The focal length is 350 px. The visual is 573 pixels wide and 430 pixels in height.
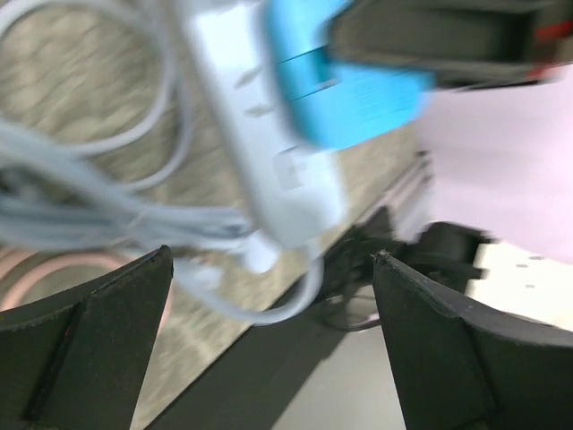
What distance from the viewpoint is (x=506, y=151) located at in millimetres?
564

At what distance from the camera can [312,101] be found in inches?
5.17

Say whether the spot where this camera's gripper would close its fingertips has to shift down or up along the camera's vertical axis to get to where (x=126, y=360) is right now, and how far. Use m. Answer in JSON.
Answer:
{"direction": "down", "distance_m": 0.027}

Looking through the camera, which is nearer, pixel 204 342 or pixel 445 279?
pixel 204 342

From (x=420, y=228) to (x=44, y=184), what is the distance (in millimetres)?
602

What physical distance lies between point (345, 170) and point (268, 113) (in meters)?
0.312

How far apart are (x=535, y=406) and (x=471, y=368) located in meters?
0.014

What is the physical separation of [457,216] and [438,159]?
0.395 ft

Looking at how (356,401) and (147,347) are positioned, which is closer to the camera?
(147,347)

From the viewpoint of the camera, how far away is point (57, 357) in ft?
0.252

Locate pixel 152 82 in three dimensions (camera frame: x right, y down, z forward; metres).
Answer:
(-0.092, -0.093, 0.242)

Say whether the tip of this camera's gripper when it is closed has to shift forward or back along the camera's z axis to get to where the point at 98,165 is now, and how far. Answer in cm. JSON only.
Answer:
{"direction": "forward", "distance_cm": 7.0}

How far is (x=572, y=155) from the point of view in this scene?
511 mm

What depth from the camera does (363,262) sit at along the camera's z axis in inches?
17.40

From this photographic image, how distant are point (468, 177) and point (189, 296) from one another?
549 mm

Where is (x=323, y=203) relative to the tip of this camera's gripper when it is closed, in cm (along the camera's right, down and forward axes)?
(2.3, -2.4, 1.1)

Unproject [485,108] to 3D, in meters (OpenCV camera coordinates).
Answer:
(0.317, -0.171, 0.549)

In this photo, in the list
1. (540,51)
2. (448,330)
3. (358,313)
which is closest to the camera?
(448,330)

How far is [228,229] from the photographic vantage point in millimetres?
261

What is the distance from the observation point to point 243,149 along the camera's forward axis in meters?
0.144

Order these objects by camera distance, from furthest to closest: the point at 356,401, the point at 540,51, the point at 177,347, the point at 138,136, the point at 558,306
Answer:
the point at 356,401 > the point at 558,306 > the point at 177,347 > the point at 138,136 > the point at 540,51

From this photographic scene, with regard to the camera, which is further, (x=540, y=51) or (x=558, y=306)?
(x=558, y=306)

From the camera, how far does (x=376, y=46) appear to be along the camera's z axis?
0.120m

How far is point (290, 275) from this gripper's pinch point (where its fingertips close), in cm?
22.8

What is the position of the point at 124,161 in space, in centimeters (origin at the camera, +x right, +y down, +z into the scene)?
(-10.6, -3.7, 23.2)

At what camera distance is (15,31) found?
0.184 m

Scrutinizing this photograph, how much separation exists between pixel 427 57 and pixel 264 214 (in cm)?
9.0
